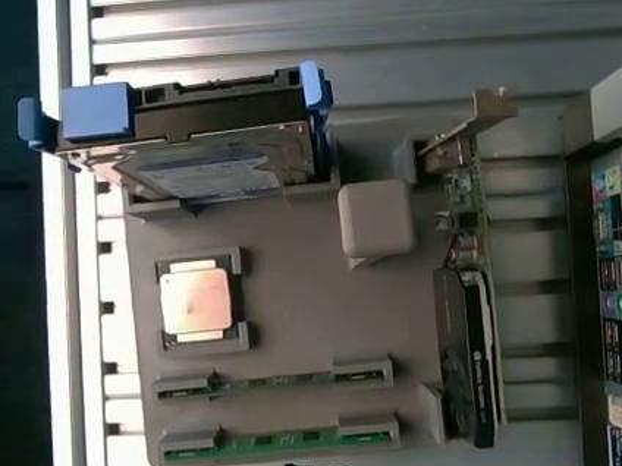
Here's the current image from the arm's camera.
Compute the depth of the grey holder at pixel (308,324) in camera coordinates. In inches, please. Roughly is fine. ~14 in.
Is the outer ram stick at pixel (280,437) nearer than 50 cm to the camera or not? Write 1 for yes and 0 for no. 1
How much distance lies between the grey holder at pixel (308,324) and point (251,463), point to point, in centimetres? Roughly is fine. ~10 cm.
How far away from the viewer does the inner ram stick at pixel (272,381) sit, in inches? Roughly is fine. ~14 in.
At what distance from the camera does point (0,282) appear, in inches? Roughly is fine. ~49 in.
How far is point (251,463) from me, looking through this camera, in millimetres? ~357 mm.
